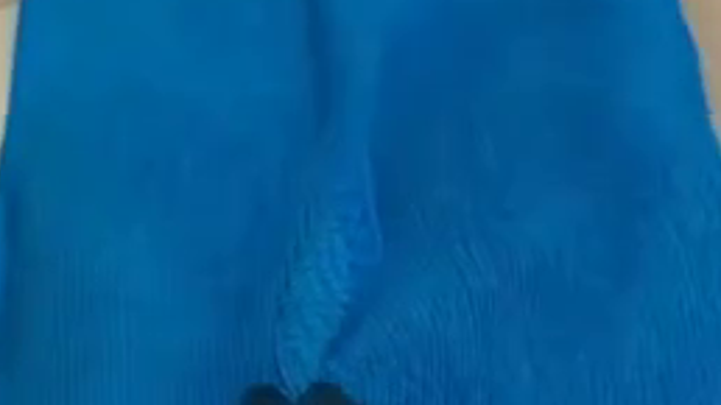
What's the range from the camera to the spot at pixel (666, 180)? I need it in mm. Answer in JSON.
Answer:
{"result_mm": 199}
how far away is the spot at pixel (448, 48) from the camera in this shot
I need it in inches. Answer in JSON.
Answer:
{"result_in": 8.2}
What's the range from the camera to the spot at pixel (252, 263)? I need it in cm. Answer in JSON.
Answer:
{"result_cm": 17.8}
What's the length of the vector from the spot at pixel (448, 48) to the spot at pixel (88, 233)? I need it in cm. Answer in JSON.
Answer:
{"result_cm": 8.8}
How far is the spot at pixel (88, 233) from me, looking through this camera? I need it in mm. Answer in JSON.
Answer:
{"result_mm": 177}
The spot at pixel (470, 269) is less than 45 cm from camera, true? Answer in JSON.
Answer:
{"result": true}
